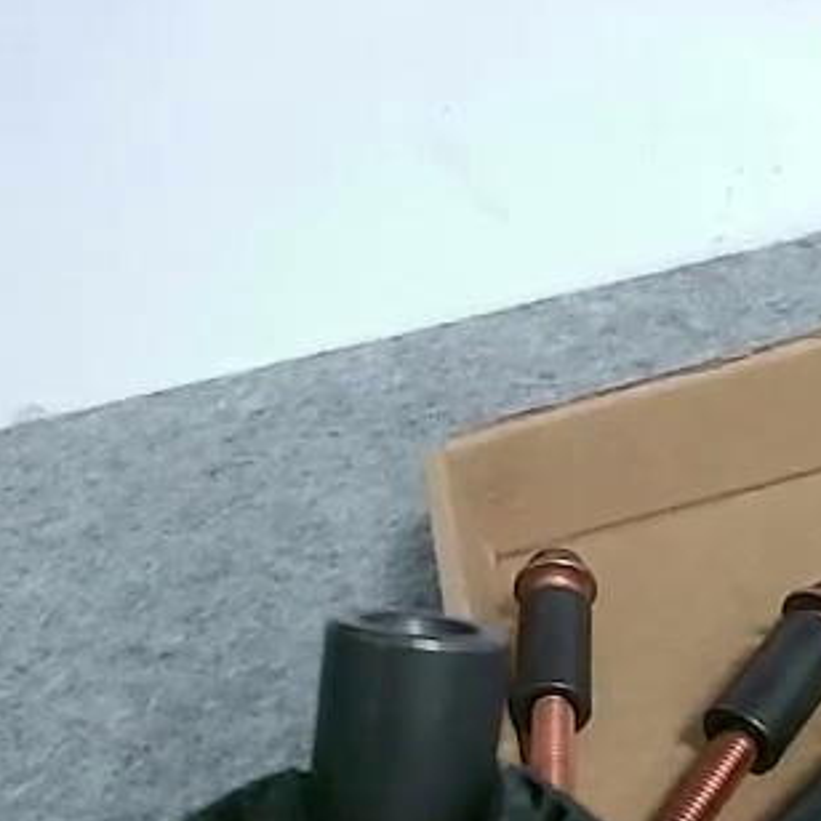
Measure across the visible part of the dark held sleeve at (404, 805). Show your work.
Actual size ≈ 2.0 cm
Opposite edges: (305, 791), (492, 819)
Apparent size = √((492 − 305)² + (819 − 791)²) = 189 px
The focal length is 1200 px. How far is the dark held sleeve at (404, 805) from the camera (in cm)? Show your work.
Distance = focal length × actual size ÷ apparent size = 1200 × 2.0 ÷ 189 = 12.7 cm
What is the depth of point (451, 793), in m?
0.124
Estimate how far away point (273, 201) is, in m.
0.424
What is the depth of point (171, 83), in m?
0.399
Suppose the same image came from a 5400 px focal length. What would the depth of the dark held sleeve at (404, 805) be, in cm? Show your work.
Distance = focal length × actual size ÷ apparent size = 5400 × 2.0 ÷ 189 = 57.1 cm
